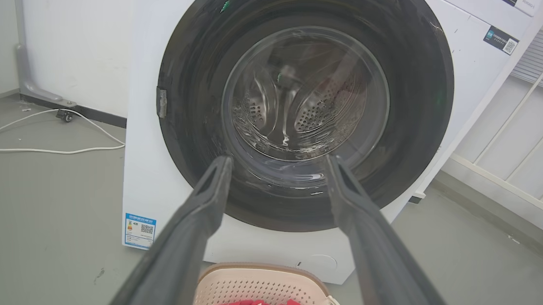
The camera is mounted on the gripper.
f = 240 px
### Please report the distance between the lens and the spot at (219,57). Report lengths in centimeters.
37.8 cm

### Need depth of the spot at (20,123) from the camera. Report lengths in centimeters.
92.4 cm

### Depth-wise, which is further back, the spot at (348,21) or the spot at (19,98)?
The spot at (19,98)

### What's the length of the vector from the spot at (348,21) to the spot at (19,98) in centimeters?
135.3 cm

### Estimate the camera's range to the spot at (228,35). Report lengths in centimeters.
35.8 cm

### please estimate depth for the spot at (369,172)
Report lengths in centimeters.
47.0 cm

